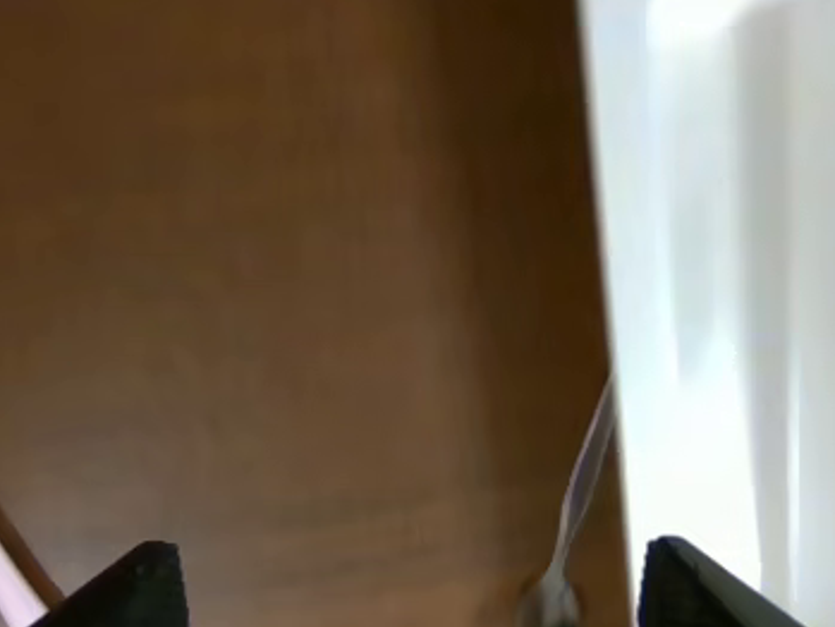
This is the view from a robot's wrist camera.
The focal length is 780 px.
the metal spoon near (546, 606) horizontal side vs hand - Right.
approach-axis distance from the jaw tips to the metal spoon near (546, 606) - 149 millimeters.
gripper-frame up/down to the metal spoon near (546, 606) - 166 millimeters down.
